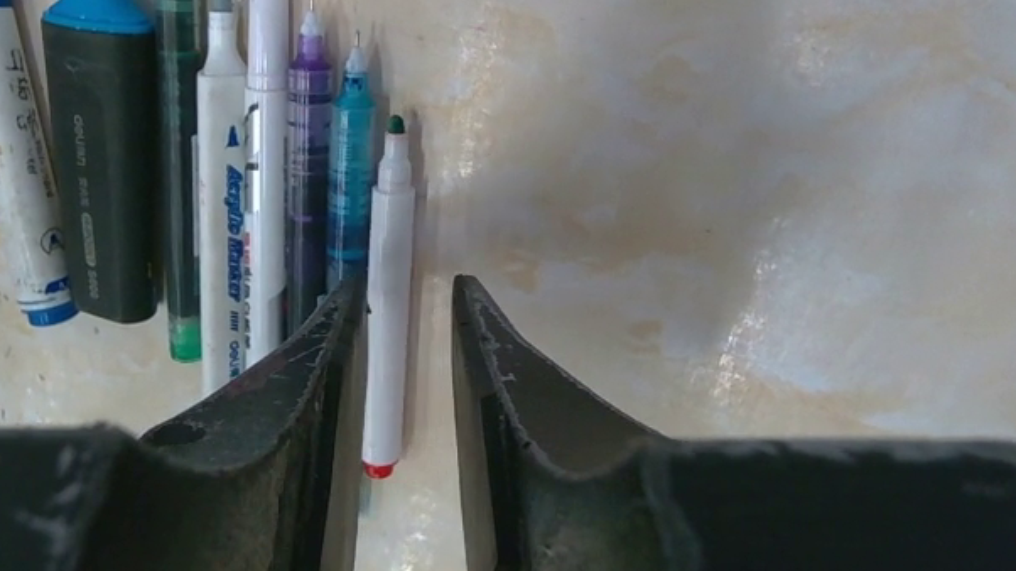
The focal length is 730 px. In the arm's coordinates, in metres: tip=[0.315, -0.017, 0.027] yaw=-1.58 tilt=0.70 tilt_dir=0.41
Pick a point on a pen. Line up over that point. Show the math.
Pen: at (392, 198)
Spot straight below the gripper: (432, 266)
Error right in the picture ≈ -0.006 m
Error up in the picture ≈ 0.017 m
Picture right, in the arm's axes = (cos(yaw), sin(yaw)) = (cos(-1.58), sin(-1.58)) = (-0.009, -1.000)
Picture up, in the arm's axes = (-sin(yaw), cos(yaw)) = (1.000, -0.009)
Move = error right · picture right + error up · picture up = -0.006 · (-0.009, -1.000) + 0.017 · (1.000, -0.009) = (0.017, 0.006) m
New position = tip + move = (0.315, -0.017) + (0.017, 0.006) = (0.332, -0.011) m
Length of the move = √(0.017² + 0.006²) = 0.018 m
Lined up before moving (within 0.02 m)? 0.018 < 0.02, so yes
